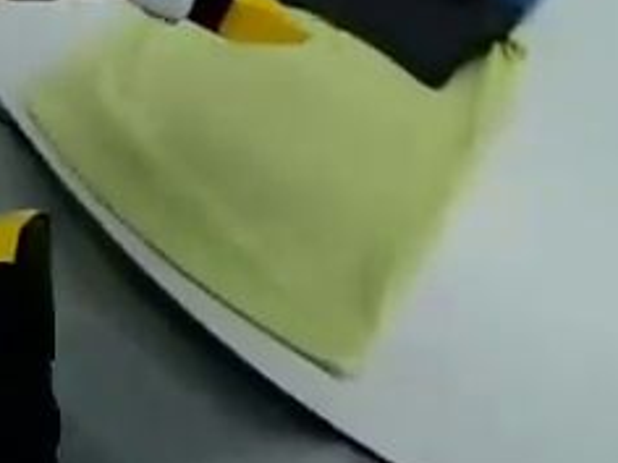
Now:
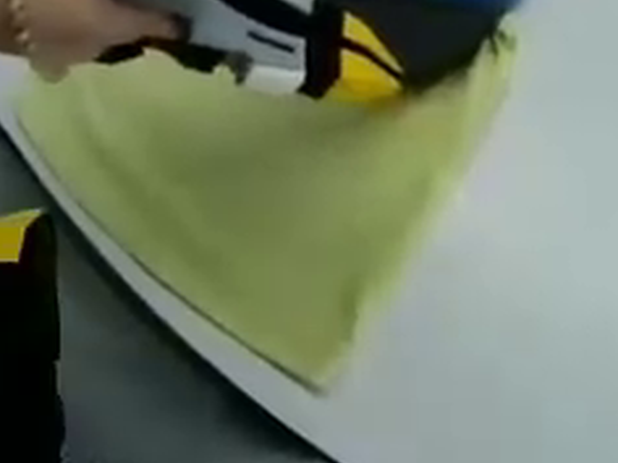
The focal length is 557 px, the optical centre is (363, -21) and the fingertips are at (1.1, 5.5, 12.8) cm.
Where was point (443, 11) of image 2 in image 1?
[455, 22]
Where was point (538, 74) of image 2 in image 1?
[546, 86]
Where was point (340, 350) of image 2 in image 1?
[362, 337]
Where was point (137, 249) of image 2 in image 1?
[153, 237]
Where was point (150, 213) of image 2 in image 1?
[167, 202]
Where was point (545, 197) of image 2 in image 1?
[553, 199]
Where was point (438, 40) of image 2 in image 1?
[450, 49]
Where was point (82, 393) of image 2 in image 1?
[87, 383]
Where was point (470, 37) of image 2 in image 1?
[481, 48]
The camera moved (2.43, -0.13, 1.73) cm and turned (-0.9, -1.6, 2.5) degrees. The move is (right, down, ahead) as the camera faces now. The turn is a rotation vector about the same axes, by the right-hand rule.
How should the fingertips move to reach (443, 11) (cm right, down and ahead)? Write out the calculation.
In image 1: (455, 22)
Lens distortion: small
Corrected for the turn = (455, 22) rotated by (0.9, 1.6, -2.5) degrees = (473, 9)
Parallax in x = 473 - 443 = 30 px
Pixels from centre = 473 - 363 = 110 px
Depth = (focal length · move right - pixels from centre · move ahead) / parallax = (557 · 2.43 - 110 · 1.73) / 30 = (1353.51 - 190.3) / 30 = 1163.21 / 30 = 38.8 cm
Right of the camera = (x - centre x) · depth / focal length = (443 - 363) · 38.8 / 557 = 5.6 cm
Down from the camera = (y - centre y) · depth / focal length = (11 - (-21)) · 38.8 / 557 = 2.2 cm
Offset = (right, down, depth) - fingertips = (5.6, 2.2, 38.8) - (1.1, 5.5, 12.8) = (4.5, -3.3, 26.0) cm
Would closing now pinch that exact spot? no
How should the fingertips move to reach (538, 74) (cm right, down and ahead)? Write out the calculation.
In image 1: (546, 86)
Lens distortion: too large to triangulate
Estimated depth ≈ 32.9 cm
Right of the camera ≈ 10.8 cm
Down from the camera ≈ 5.9 cm
Offset = (right, down, depth) - fingertips = (10.8, 5.9, 32.9) - (1.1, 5.5, 12.8) = (9.7, 0.4, 20.1) cm
Would closing now pinch that exact spot? no
